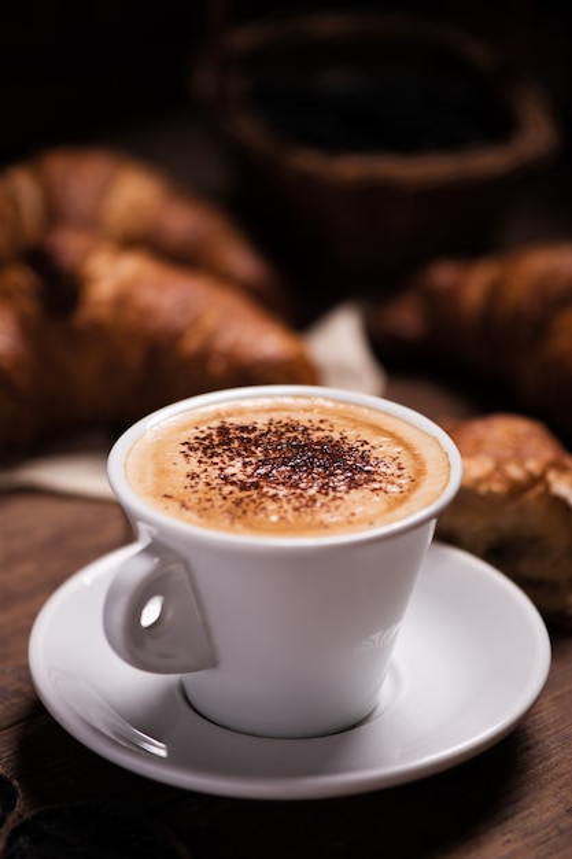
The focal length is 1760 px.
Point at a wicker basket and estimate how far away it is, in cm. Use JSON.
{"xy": [379, 183], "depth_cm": 81.8}
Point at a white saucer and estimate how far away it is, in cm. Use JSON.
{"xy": [395, 745], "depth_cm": 46.5}
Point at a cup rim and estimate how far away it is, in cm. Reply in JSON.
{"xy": [275, 541], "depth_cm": 43.9}
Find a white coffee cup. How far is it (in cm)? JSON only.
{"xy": [268, 597], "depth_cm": 45.2}
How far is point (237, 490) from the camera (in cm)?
46.7
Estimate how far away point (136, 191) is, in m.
0.858
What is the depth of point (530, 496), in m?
0.570
